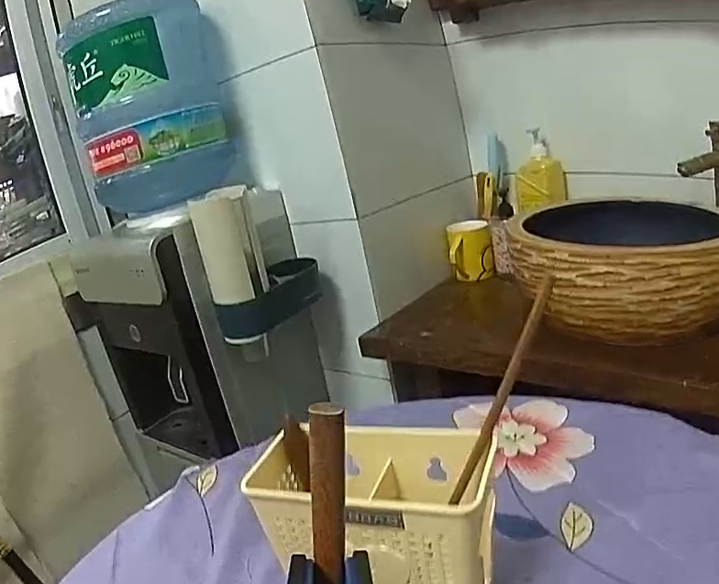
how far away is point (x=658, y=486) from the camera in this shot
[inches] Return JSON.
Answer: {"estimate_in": 17.0}
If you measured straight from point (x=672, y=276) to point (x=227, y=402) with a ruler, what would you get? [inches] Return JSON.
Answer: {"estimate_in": 28.2}
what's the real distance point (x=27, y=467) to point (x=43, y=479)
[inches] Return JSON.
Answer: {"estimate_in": 1.8}
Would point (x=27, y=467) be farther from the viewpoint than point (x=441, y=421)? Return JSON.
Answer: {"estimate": true}
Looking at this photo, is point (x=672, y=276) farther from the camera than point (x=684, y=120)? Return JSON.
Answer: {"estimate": false}
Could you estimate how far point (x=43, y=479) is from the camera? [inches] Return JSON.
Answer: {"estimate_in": 37.6}
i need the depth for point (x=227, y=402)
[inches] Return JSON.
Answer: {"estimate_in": 36.5}
